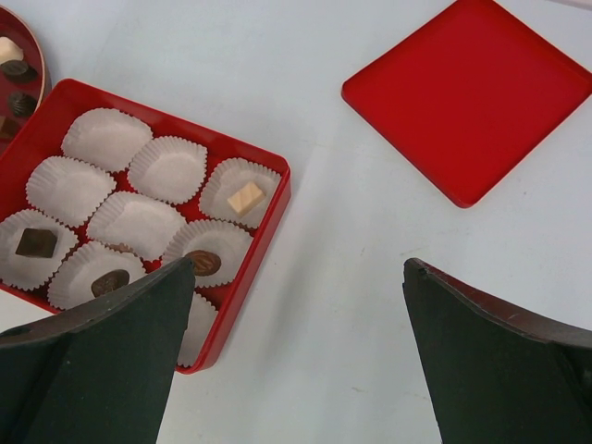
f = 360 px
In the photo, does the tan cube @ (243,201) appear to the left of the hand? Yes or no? Yes
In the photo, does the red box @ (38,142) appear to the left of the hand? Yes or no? Yes
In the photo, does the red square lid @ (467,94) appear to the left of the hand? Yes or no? No
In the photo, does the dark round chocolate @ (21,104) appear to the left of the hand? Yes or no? Yes
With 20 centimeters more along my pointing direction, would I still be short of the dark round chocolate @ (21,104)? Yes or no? Yes
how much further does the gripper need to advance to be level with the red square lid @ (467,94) 0.305 meters
